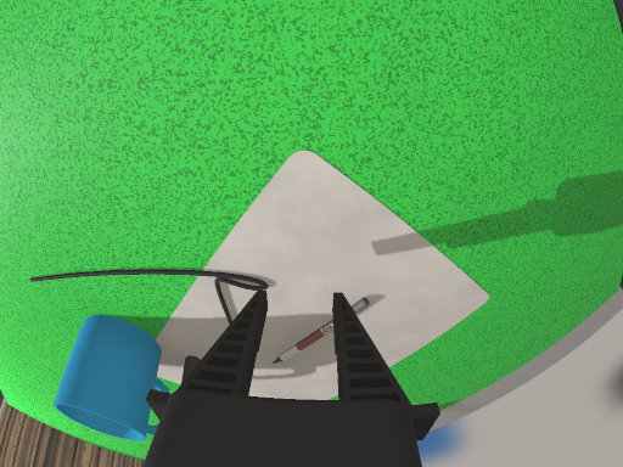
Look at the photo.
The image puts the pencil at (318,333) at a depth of 24.7 cm.
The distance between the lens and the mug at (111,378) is 18.2 cm.
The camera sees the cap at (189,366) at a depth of 25.7 cm.
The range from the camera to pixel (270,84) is 12.9 cm.
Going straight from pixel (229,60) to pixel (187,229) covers 10.4 cm.
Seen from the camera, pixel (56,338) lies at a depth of 24.8 cm.
